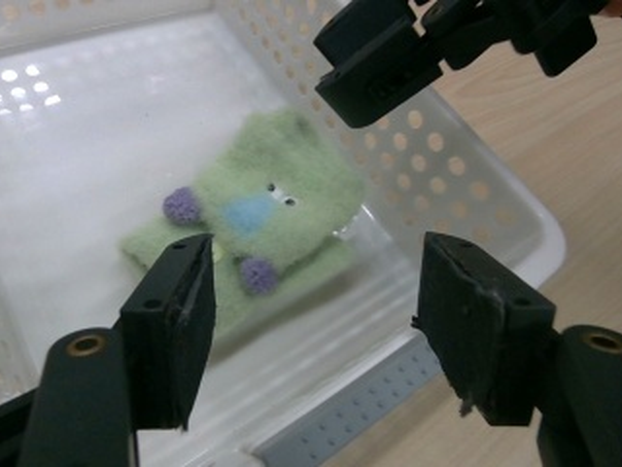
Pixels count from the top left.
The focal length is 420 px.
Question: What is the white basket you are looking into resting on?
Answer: A light wood-grain surface

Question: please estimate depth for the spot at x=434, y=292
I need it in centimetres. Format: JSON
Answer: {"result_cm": 9.4}

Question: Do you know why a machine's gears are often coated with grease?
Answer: Grease reduces friction and wear where the gear teeth rub together.

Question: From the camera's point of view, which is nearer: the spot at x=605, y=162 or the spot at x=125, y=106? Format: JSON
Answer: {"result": "spot at x=125, y=106"}

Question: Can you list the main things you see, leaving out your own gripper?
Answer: A fuzzy green fabric item, a white plastic basket, a wood-grain surface

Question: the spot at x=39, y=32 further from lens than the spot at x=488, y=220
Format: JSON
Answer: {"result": true}

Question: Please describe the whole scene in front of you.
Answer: I'm looking down into a white plastic basket with holes in its sides, standing on a light wood-grain surface. Inside is a folded, fuzzy green fabric item with small eyes, a blue patch and two purple pom-poms. Black parts of my gripper show around the edges of the view.

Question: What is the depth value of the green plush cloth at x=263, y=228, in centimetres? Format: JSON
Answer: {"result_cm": 18.2}

